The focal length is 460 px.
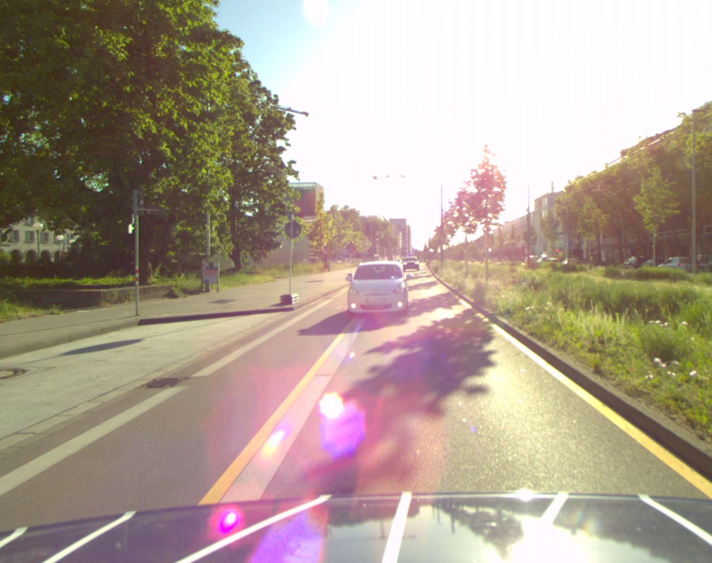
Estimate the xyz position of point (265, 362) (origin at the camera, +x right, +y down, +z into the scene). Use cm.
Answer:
(-147, 136, 817)

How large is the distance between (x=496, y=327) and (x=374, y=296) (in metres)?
3.44

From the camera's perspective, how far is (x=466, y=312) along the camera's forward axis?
12.9 m

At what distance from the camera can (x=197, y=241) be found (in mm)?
20838

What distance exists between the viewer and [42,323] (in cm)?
1219

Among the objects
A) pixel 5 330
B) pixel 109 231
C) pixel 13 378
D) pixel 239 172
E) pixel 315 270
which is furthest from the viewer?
pixel 315 270

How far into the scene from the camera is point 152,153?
15.3 metres

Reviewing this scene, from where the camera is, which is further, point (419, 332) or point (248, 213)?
point (248, 213)

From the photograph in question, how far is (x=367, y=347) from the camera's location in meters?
8.87

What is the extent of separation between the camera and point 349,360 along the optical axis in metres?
7.89

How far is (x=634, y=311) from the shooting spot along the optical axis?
9079mm

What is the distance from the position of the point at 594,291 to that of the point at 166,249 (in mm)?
14940

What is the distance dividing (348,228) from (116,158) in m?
62.4

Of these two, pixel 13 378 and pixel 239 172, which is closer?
pixel 13 378

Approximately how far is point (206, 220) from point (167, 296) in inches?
164

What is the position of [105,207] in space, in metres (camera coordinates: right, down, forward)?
(-8.50, -2.61, 17.02)

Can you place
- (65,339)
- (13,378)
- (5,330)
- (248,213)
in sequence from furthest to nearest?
(248,213) → (5,330) → (65,339) → (13,378)

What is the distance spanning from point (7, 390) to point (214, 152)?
48.2 ft

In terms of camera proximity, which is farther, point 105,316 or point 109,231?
point 109,231

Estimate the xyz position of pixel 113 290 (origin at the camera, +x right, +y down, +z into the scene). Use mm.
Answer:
(-8419, 254, 17485)

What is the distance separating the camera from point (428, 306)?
1501cm

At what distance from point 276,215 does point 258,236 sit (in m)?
3.40

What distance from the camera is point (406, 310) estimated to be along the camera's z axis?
44.2 ft
